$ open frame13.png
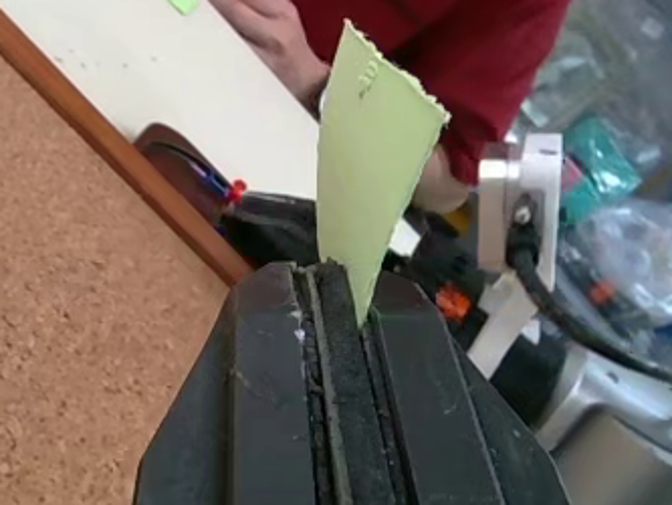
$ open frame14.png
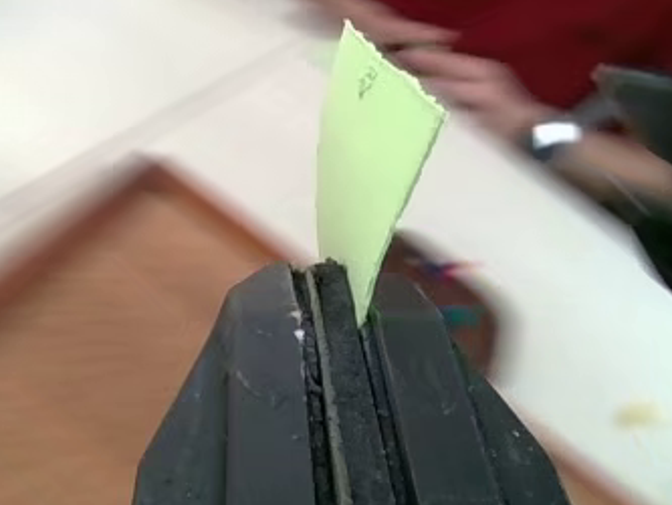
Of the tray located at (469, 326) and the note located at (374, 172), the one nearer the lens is the note.
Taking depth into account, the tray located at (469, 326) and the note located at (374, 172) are 35cm apart.
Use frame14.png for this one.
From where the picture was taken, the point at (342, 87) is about 11cm away.
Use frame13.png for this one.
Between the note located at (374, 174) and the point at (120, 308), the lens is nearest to the note located at (374, 174).
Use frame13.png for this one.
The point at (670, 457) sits 30cm from the camera.
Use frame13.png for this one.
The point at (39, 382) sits 20cm from the camera.
